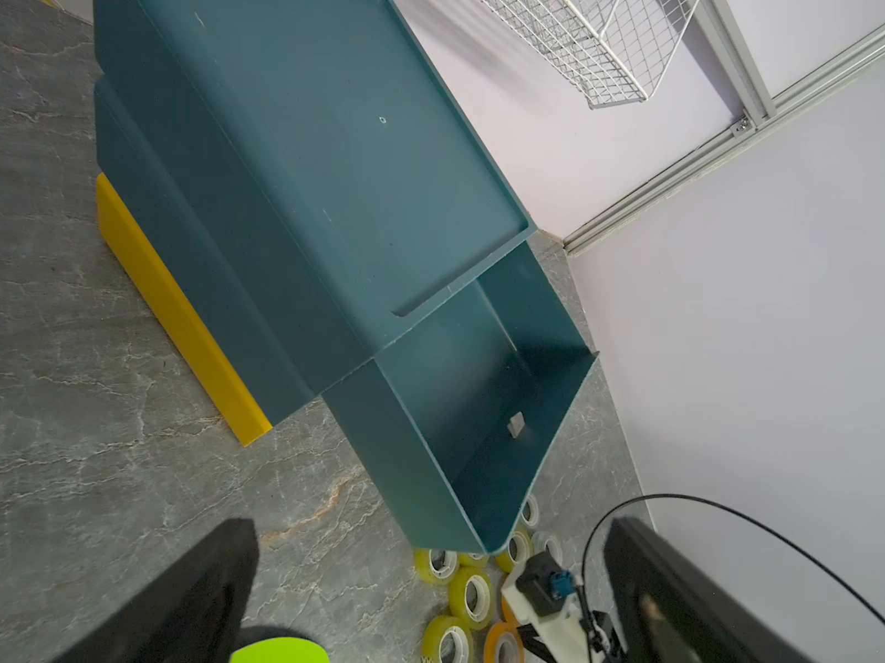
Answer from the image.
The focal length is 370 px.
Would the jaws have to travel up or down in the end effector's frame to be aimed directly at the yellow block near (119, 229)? It's up in the gripper's frame.
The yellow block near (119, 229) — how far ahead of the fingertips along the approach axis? 20.5 cm in the pointing direction.
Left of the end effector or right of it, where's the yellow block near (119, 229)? Left, that's it.
